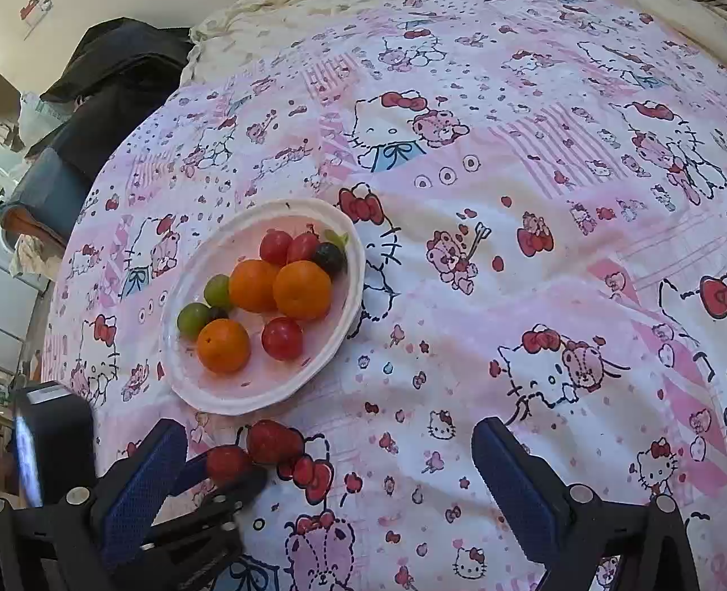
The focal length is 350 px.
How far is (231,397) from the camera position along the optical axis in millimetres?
234

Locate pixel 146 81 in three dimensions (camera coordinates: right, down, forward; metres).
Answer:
(-0.681, -0.728, 0.820)

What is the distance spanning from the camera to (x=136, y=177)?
0.467 metres

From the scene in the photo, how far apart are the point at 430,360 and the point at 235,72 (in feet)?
2.795

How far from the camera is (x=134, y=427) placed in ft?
0.811

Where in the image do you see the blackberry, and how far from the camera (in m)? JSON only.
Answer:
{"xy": [329, 256], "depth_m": 0.260}

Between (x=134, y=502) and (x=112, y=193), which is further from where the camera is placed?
(x=112, y=193)

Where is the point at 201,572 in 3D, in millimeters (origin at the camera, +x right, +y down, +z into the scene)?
(-70, 123, 106)

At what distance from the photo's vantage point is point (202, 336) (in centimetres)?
24.9

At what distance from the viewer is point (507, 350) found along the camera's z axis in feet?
0.602

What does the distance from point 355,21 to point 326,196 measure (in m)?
0.579

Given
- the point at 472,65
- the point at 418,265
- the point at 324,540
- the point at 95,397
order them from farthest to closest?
the point at 472,65, the point at 95,397, the point at 418,265, the point at 324,540

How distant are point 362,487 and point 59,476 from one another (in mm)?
160

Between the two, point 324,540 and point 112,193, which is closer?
point 324,540

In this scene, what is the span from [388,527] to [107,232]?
520 mm

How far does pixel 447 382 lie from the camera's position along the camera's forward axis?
0.620 feet

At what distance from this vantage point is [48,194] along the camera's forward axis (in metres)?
0.413

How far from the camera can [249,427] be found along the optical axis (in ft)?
0.785

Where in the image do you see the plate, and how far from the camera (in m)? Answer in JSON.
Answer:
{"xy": [185, 393], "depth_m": 0.238}
